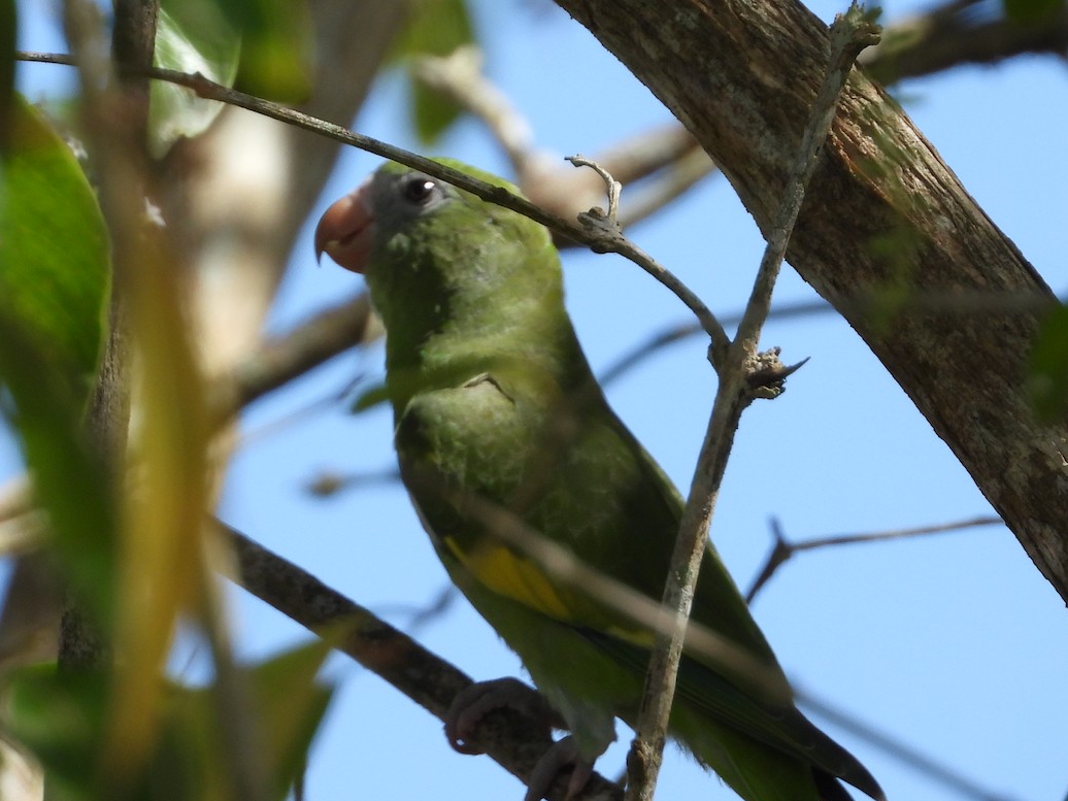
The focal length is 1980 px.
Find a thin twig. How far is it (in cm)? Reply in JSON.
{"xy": [442, 171], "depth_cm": 46.9}
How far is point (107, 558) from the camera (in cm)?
34.2
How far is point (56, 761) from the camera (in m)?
0.410
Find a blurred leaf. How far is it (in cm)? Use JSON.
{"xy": [55, 341], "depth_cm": 40.2}
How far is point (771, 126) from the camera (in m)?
0.525
